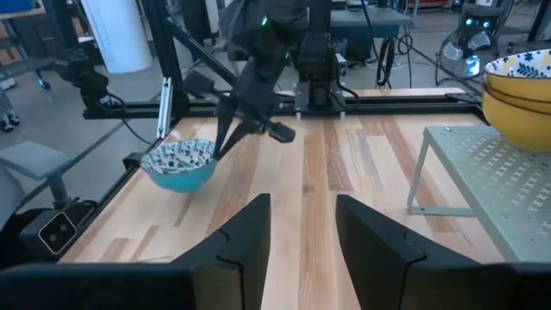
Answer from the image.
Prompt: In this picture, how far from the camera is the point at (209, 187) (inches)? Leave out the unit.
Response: 19.0

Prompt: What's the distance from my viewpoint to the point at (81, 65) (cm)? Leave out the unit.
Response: 66.8

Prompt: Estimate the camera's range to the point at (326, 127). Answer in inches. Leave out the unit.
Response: 25.3

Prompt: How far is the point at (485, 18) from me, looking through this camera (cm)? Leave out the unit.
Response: 338.4

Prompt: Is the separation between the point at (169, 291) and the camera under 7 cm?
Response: yep

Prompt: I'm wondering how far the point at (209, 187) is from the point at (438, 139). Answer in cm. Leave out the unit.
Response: 35.0

